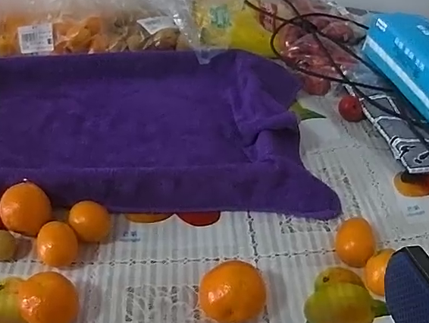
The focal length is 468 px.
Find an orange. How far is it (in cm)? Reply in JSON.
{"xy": [232, 292], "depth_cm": 28.4}
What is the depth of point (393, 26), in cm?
49.8
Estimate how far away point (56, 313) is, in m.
0.281
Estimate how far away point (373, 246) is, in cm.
32.3
